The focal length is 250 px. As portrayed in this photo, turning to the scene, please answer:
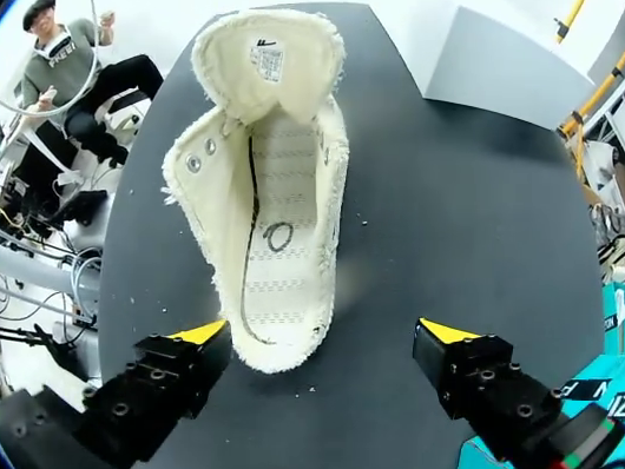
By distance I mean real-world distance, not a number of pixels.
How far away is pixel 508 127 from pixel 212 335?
0.404 meters

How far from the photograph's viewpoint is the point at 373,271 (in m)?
0.194

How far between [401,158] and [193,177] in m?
0.189

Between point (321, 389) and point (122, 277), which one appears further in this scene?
point (122, 277)

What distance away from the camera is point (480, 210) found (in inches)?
8.18

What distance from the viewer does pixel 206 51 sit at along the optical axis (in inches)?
4.38

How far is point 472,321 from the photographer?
175mm

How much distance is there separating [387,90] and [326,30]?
0.198m

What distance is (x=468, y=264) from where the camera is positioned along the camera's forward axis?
19.2 centimetres

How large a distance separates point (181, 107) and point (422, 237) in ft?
1.084

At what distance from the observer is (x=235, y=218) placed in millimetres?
173

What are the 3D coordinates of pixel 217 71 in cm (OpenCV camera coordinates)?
(-6.2, -10.3, 12.4)

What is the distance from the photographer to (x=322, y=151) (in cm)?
14.1

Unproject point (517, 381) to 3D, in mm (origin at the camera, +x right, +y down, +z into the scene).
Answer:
(61, 45, 45)

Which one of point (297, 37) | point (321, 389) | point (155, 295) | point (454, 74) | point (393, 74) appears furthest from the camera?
point (393, 74)

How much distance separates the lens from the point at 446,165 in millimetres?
225

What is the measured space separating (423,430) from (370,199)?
0.214m

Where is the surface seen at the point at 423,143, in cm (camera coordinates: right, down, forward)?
(11.8, -9.9, 23.4)

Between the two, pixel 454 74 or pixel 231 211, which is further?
pixel 454 74

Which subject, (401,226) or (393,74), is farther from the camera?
(393,74)

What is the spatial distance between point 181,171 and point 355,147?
0.548 feet

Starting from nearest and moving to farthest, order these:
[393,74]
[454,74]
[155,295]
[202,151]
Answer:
1. [202,151]
2. [155,295]
3. [454,74]
4. [393,74]

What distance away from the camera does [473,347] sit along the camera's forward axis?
2.56 inches
